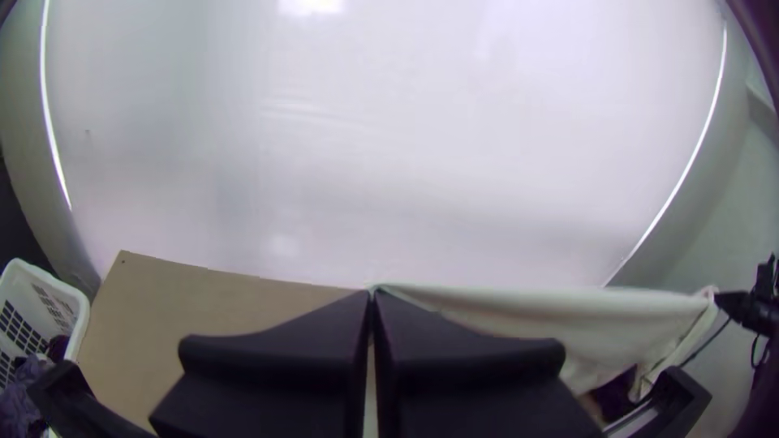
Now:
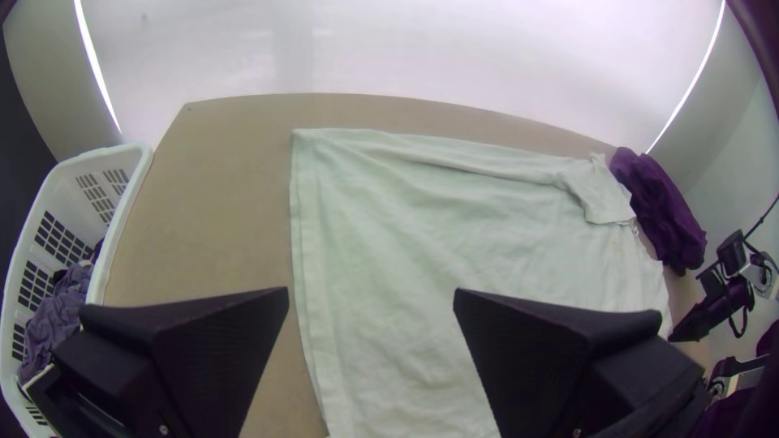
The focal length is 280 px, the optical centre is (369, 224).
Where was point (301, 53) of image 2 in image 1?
[235, 213]
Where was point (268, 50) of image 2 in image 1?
[203, 204]
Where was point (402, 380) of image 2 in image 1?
out of view
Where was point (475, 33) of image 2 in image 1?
[428, 201]
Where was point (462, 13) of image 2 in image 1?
[414, 179]
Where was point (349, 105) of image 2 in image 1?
[272, 298]
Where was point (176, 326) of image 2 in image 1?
on the gripper
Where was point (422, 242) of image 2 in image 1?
out of view
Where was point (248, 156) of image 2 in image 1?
[169, 353]
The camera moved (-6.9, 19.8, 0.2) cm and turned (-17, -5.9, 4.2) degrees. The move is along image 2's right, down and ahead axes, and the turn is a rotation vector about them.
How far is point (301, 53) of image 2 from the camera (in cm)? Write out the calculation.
Match in image 1: (235, 213)
Lens distortion: too large to triangulate
Depth by eye ≈ 47.8 cm
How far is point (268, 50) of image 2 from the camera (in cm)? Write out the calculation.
Match in image 1: (203, 204)
Lens distortion: too large to triangulate
Depth by eye ≈ 46.2 cm
